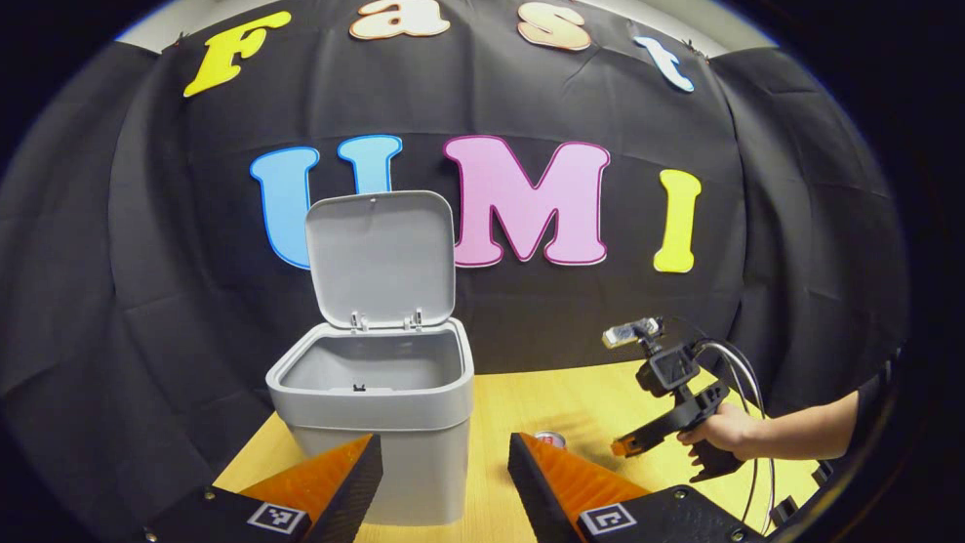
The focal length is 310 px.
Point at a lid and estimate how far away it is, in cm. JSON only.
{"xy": [381, 255], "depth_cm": 40.0}
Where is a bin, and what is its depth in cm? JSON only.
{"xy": [373, 416], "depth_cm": 25.0}
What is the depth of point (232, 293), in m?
0.658
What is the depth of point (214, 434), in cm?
71.7
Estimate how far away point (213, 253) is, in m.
0.610
